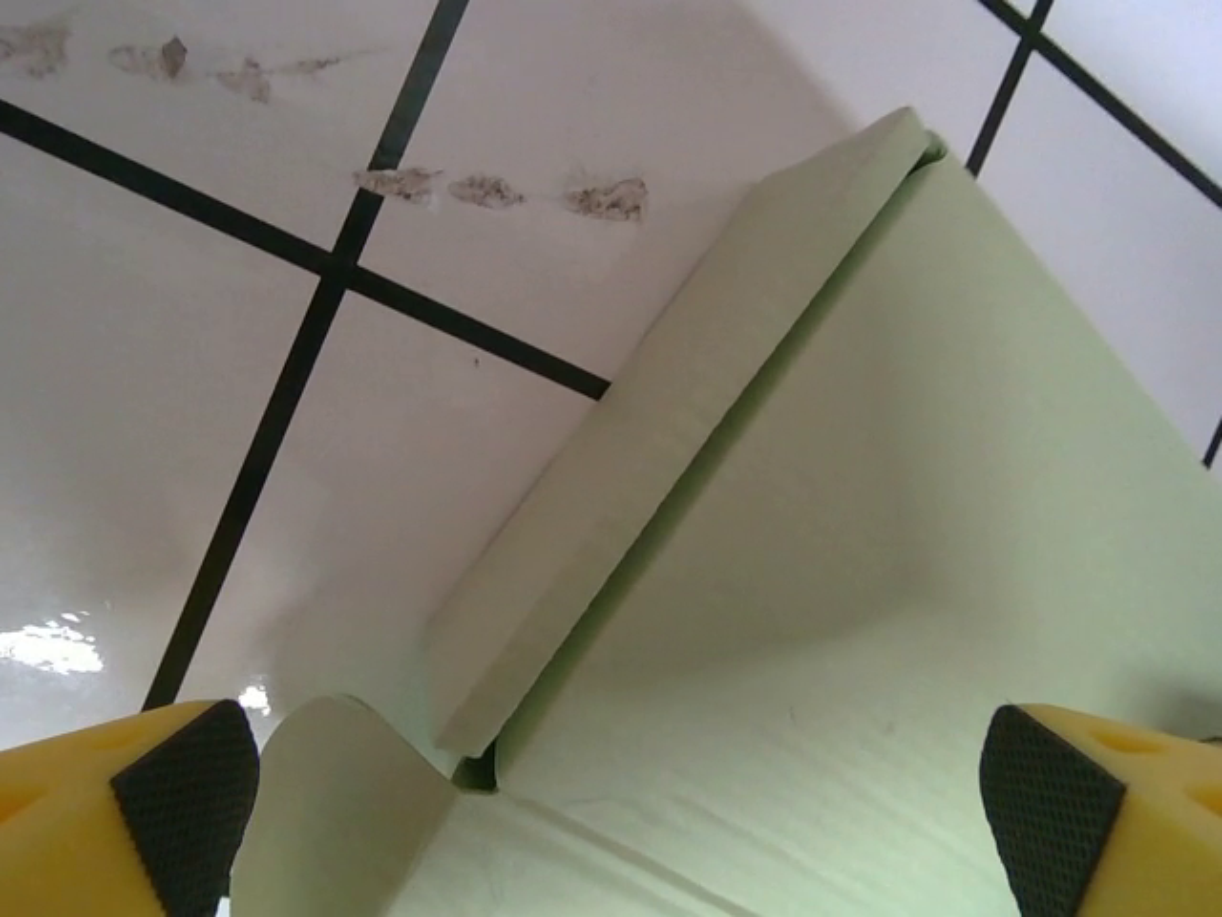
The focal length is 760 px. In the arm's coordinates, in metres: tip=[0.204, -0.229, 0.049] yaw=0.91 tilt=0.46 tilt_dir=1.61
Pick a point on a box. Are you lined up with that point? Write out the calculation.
Box: at (858, 478)
Going straight down, the gripper lands at: (608, 723)
Offset right in the image: about 0.036 m
Offset up in the image: about 0.030 m
Image right, in the arm's axes = (cos(yaw), sin(yaw)) = (cos(0.91), sin(0.91)) = (0.614, 0.790)
Image up, in the arm's axes = (-sin(yaw), cos(yaw)) = (-0.790, 0.614)
Move = offset right * image right + offset up * image up = 0.036 * (0.614, 0.790) + 0.030 * (-0.790, 0.614) = (-0.002, 0.047) m
Goal = tip + move = (0.204, -0.229) + (-0.002, 0.047) = (0.202, -0.182) m
Length of the move = sqrt((-0.002)^2 + 0.047^2) = 0.047 m
Lined up (within 0.02 m)? 0.047 >= 0.02, so no
